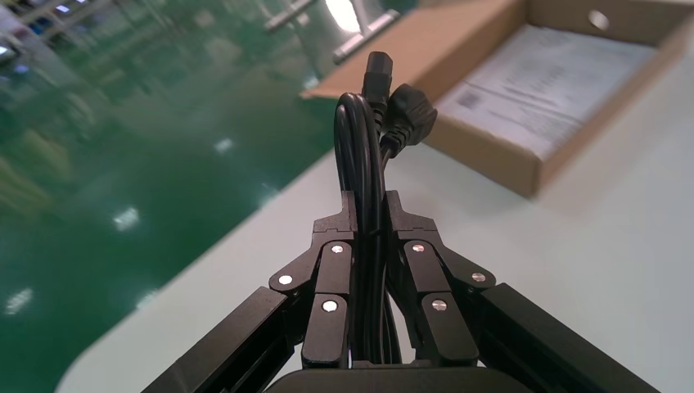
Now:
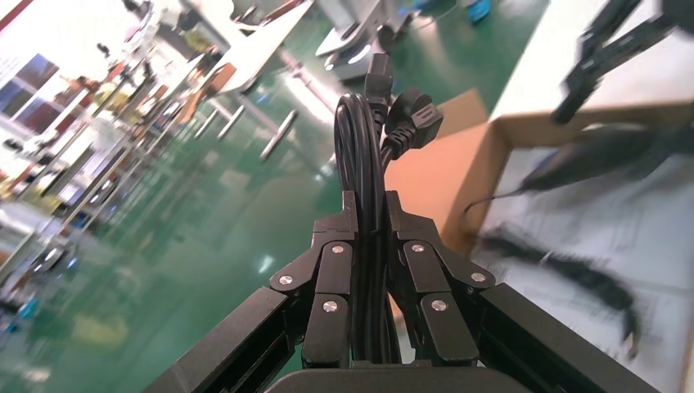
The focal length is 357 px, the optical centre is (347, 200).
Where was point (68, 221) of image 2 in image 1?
[26, 20]
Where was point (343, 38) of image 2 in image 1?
out of view
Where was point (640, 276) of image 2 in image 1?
[575, 113]
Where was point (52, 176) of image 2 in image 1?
out of view
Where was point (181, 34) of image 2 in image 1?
out of view
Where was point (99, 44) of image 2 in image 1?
out of view
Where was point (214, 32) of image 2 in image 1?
out of view
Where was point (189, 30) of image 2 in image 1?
out of view
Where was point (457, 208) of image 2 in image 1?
[464, 43]
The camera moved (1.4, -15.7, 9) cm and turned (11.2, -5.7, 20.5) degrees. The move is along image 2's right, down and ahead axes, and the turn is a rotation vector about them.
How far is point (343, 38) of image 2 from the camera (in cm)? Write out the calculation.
Match in image 1: out of view, so can't triangulate
Depth by eye ~ 231.1 cm
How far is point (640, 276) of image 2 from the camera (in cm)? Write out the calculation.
Match in image 1: (575, 113)
Lens distortion: small
Without the rotation = (575, 113) rotated by (-11.2, 5.7, -20.5) degrees = (580, 99)
Shift in y = 99 - 276 = -177 px
Pixels from centre = 99 - 200 = -101 px
Depth = (focal length * move down - pixels from centre * move ahead) / shift = (357 * (-15.7) - (-101) * 9) / (-177) = (-5604.9 - (-909)) / (-177) = -4695.9 / (-177) = 26.5 cm
